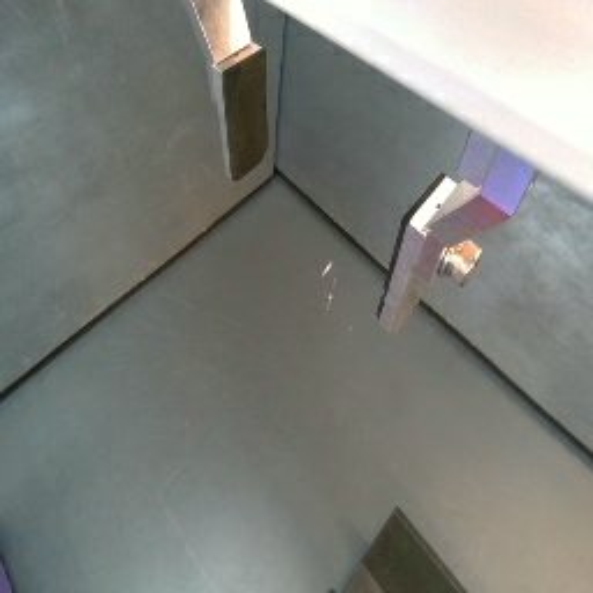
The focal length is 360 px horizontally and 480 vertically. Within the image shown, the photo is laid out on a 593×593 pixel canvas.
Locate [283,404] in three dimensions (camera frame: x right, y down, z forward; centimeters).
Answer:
(-0.5, 6.7, 30.7)

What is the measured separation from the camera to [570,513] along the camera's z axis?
0.882 feet

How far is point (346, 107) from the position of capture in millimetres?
379

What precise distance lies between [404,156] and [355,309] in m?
0.120

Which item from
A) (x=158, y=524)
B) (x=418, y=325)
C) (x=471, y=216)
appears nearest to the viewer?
(x=471, y=216)

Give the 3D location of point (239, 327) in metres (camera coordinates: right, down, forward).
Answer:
(-0.047, 0.020, 0.342)

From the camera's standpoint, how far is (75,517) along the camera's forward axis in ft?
0.868

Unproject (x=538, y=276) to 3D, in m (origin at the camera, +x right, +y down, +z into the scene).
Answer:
(0.205, -0.014, 0.296)

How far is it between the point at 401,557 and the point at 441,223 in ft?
0.631

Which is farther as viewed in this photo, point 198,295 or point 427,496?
point 198,295

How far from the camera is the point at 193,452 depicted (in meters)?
0.288

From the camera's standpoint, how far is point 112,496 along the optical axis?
10.69 inches

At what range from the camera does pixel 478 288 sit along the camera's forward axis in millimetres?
323

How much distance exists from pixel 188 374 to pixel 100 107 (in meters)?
0.202

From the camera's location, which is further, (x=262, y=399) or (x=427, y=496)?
(x=262, y=399)

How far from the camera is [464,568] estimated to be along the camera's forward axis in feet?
0.826

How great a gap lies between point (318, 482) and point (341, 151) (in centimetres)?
25.3

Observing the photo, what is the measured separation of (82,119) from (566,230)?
41.4 cm

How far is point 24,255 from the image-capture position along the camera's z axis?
306mm

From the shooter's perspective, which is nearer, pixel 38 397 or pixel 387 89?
pixel 38 397

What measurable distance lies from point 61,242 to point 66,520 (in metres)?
0.174

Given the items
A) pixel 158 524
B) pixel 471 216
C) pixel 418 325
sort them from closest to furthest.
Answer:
pixel 471 216 → pixel 158 524 → pixel 418 325

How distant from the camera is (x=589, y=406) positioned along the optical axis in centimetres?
28.2
